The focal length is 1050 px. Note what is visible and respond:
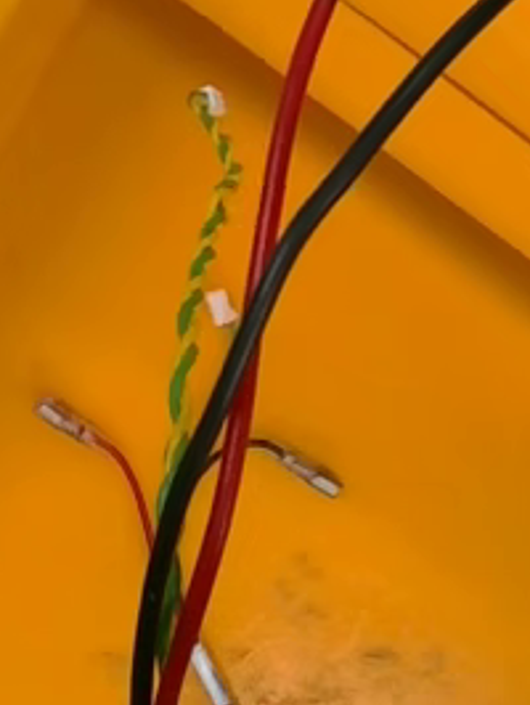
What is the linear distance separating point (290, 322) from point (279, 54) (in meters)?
0.10

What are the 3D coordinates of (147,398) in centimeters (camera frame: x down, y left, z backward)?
(1.2, 3.0, -26.6)

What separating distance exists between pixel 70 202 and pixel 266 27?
9.0 centimetres

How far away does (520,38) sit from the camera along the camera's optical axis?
0.576 ft

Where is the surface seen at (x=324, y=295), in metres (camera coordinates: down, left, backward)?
(-0.014, -0.014, -0.257)

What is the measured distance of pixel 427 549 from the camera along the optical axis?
0.931 feet

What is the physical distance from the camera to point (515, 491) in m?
0.28

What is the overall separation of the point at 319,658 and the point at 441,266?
0.385ft

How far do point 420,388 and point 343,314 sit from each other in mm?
28

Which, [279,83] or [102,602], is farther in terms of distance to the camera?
[102,602]

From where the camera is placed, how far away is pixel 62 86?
0.778ft

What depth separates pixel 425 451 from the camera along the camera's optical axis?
273 millimetres

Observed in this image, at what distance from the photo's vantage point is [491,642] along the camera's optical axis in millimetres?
295

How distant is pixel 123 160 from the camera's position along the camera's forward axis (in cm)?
24.4

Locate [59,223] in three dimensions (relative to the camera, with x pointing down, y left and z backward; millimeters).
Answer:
(-31, 50, -249)

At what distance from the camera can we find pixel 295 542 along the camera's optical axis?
28.2 centimetres

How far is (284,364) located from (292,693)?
10.1 centimetres

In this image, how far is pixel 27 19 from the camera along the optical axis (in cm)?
17.7

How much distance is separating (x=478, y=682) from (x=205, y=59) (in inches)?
7.32
